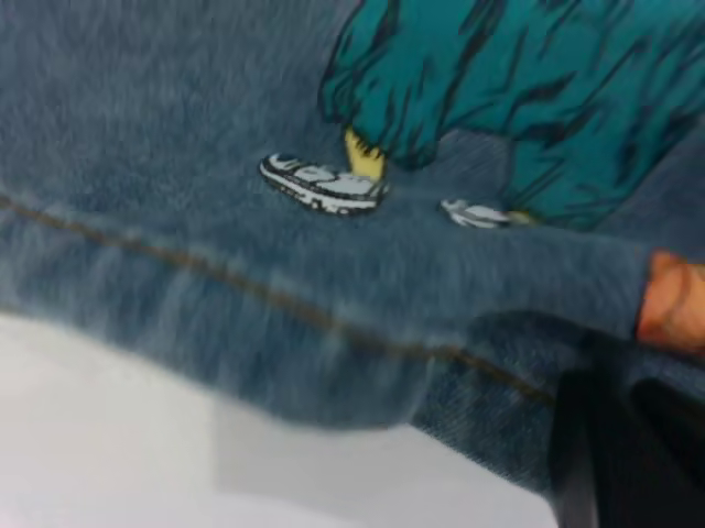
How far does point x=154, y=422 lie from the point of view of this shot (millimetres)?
Around 154mm.

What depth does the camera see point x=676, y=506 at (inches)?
Depth: 3.3in.

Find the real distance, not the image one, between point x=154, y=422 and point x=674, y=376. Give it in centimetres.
Just about 10.8cm.

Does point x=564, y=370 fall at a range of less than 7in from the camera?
yes

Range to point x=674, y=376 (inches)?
That's 4.5in.

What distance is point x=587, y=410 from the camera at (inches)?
Looks like 4.2in.

